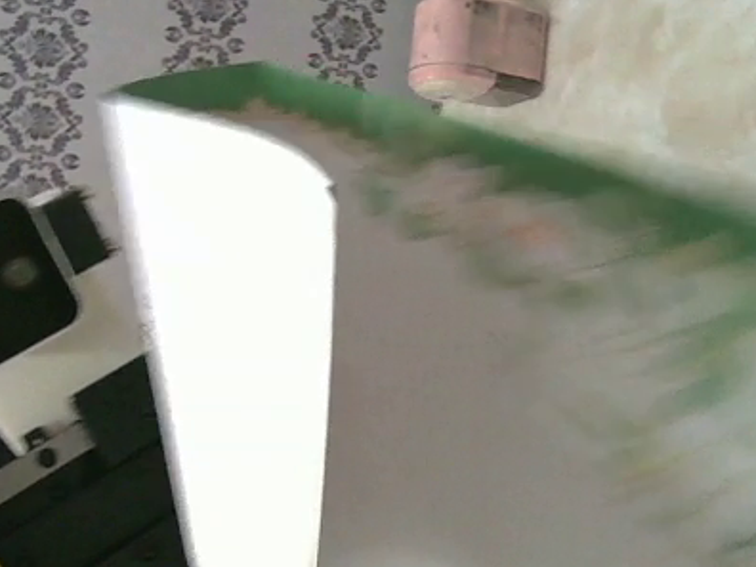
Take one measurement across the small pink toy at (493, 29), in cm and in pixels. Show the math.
True span: about 9.2 cm
Edge pixels: (415, 23), (546, 34)
Apparent span = sqrt((546 - 415)^2 + (34 - 23)^2) = 131 px
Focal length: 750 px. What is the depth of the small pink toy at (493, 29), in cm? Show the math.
Distance = focal length * true span / apparent span = 750 * 9.2 / 131 = 52.7 cm
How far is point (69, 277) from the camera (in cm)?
21.5
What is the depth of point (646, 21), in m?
0.439
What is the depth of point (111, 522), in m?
0.213
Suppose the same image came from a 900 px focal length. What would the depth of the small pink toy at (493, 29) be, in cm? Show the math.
Distance = focal length * true span / apparent span = 900 * 9.2 / 131 = 63.2 cm
